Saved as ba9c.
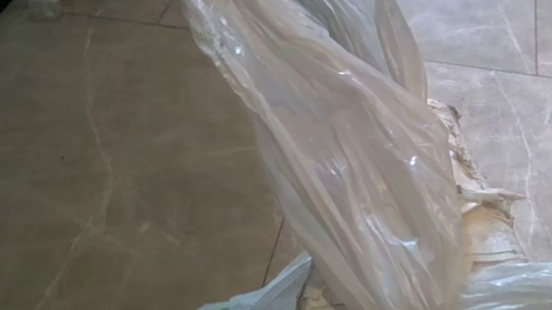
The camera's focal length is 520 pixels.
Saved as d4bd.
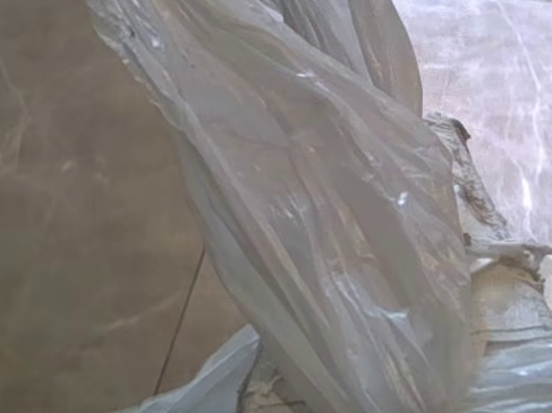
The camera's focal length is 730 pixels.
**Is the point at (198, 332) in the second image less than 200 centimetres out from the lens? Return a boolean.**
true

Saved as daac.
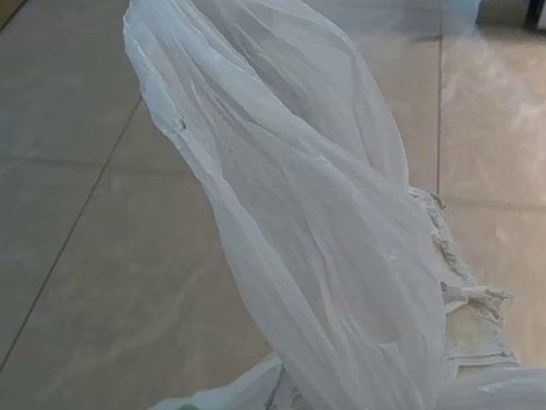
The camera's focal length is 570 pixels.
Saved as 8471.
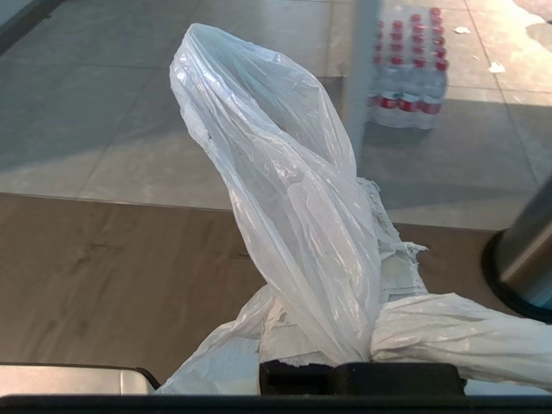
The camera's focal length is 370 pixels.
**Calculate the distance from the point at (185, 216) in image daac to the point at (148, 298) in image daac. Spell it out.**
seventeen centimetres

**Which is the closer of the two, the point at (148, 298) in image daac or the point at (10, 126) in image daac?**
the point at (148, 298) in image daac

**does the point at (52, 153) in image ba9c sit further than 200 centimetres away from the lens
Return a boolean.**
false

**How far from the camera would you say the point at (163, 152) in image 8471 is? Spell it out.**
one hundred ten centimetres

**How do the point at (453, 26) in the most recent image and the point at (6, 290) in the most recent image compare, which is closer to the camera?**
the point at (6, 290) in the most recent image

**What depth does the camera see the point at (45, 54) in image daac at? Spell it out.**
one hundred thirty-five centimetres

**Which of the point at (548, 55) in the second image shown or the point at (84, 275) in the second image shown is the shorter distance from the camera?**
the point at (84, 275) in the second image shown

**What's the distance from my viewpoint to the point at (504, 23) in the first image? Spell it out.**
one hundred six centimetres

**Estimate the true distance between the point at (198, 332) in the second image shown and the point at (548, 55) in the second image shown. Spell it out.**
sixty-six centimetres

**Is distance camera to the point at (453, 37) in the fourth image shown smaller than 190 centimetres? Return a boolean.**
true

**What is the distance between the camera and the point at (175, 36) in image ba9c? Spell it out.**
one hundred fifteen centimetres

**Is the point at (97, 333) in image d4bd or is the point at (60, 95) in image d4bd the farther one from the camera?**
the point at (60, 95) in image d4bd

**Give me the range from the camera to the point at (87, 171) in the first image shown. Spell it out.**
ninety-six centimetres

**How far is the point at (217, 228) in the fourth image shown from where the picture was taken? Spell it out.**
ninety-two centimetres

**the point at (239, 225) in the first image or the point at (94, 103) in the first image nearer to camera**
the point at (239, 225) in the first image

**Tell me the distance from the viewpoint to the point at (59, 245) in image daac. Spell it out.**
ninety-eight centimetres

